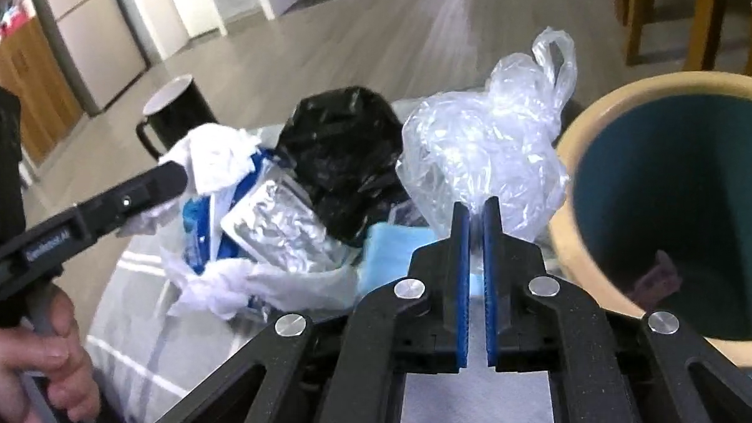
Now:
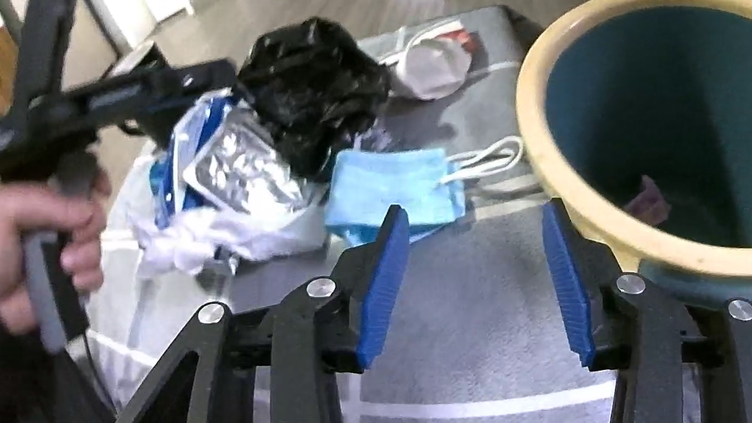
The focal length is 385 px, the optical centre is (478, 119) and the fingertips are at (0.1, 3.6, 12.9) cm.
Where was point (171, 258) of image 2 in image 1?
[206, 303]
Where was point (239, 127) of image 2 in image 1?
[278, 185]
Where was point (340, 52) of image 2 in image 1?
[381, 123]
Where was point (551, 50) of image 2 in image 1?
[584, 137]
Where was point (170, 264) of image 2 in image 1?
[204, 308]
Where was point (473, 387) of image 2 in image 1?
out of view
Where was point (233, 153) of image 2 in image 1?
[271, 209]
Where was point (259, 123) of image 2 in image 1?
[299, 183]
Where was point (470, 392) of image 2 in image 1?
out of view
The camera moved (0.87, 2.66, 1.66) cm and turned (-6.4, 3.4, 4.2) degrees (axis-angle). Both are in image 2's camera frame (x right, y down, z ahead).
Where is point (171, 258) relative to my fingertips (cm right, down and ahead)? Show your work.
Match in image 1: (206, 303)
Lens distortion: too large to triangulate
Estimated depth: about 16.5 cm
Right of the camera: about -18.4 cm
Down from the camera: about 8.4 cm
Offset = (right, down, depth) - fingertips = (-18.4, 8.4, 16.5) - (0.1, 3.6, 12.9) = (-18.5, 4.8, 3.6) cm
Would closing now pinch that exact spot? no
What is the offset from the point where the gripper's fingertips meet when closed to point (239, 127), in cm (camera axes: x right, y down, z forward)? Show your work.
Match in image 1: (278, 185)
Lens distortion: too large to triangulate
Estimated depth: about 24.0 cm
Right of the camera: about -17.3 cm
Down from the camera: about 0.6 cm
Offset = (right, down, depth) - fingertips = (-17.3, 0.6, 24.0) - (0.1, 3.6, 12.9) = (-17.4, -3.0, 11.1) cm
Would closing now pinch that exact spot? no
